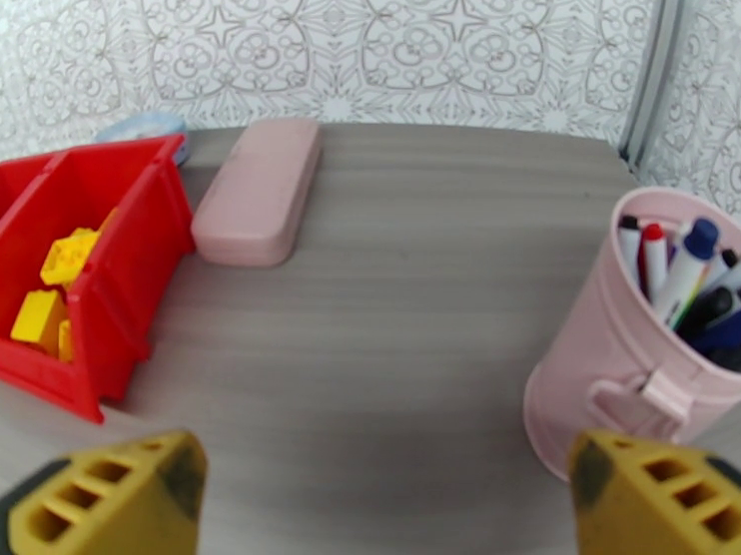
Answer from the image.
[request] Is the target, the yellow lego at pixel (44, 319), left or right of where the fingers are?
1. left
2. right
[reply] 1
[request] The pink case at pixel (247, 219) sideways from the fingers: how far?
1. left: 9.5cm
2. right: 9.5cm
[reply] 1
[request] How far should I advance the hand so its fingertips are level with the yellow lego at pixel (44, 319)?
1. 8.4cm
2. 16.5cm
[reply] 1
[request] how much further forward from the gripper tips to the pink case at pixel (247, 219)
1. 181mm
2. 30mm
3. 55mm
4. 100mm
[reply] 1
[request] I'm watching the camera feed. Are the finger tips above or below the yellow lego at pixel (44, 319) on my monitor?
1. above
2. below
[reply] 2
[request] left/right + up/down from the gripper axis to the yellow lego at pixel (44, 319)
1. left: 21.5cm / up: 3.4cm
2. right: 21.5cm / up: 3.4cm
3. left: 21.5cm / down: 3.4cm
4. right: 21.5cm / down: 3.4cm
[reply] 3
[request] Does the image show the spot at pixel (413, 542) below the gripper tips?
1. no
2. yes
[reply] 2
